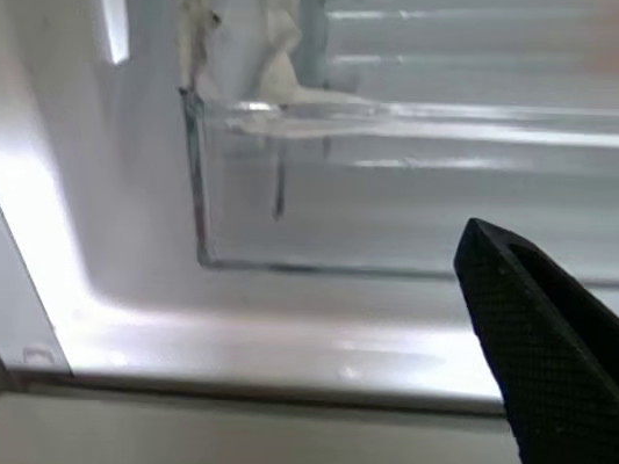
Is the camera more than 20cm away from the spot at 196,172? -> yep
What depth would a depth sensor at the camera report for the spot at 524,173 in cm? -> approx. 27.8cm
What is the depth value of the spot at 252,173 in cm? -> approx. 26.4cm
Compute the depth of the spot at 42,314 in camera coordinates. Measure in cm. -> approx. 25.0cm
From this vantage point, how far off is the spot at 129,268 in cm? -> approx. 24.9cm
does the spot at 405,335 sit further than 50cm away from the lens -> nope
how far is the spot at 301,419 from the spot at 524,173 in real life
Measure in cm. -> approx. 11.8cm
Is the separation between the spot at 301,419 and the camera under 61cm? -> yep
